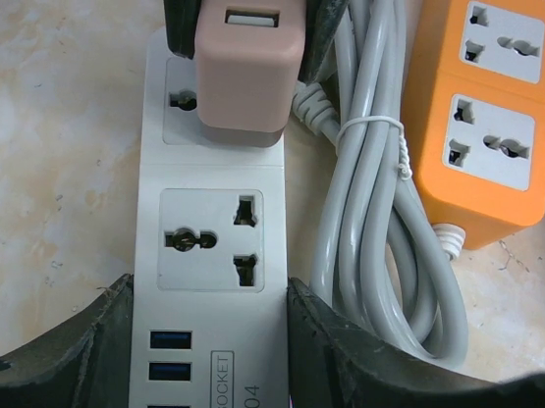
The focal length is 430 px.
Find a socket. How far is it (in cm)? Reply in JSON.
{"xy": [503, 36], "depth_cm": 17.5}
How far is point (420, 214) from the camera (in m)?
0.145
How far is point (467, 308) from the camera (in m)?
0.173
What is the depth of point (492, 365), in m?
0.167
